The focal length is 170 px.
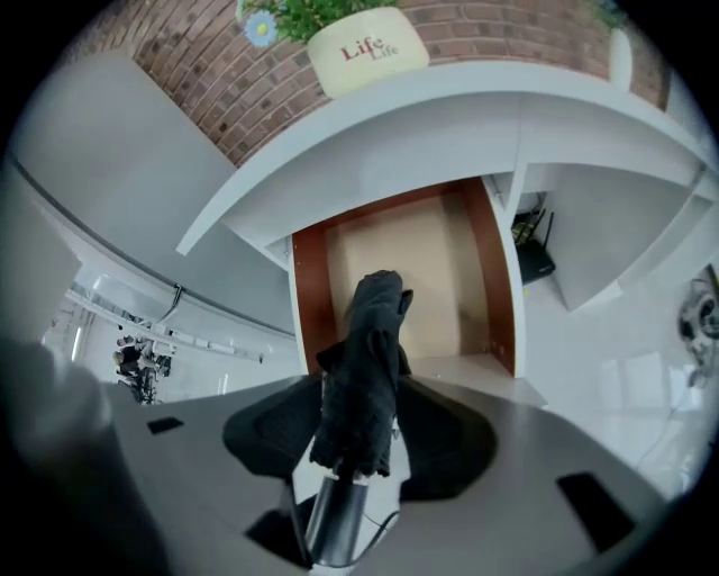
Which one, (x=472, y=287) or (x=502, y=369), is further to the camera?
(x=472, y=287)

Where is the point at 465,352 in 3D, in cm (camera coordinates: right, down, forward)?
(17.3, 10.5, 24.3)

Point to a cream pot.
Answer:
[365, 46]

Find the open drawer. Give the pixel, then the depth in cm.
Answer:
(320, 293), 30.4 cm

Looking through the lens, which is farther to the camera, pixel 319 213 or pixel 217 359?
pixel 217 359

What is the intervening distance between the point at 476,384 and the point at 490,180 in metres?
0.23

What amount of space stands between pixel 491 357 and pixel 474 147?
26.8cm

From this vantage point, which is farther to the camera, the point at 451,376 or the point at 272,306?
the point at 272,306

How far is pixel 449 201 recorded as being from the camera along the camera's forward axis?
255mm

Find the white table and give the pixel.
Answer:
(451,124)

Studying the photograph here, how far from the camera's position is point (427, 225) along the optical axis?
10.71 inches

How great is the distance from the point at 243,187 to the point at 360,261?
9.67 inches

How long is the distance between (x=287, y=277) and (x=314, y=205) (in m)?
0.58

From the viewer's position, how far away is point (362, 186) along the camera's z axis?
0.447 ft

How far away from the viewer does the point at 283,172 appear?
4.74 inches

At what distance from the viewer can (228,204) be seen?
0.294 feet

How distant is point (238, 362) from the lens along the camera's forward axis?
1.02m

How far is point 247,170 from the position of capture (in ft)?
0.26

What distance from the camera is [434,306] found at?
0.27 meters

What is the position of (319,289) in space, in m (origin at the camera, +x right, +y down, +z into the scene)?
(-0.073, 0.002, 0.304)

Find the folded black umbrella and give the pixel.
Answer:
(365, 349)
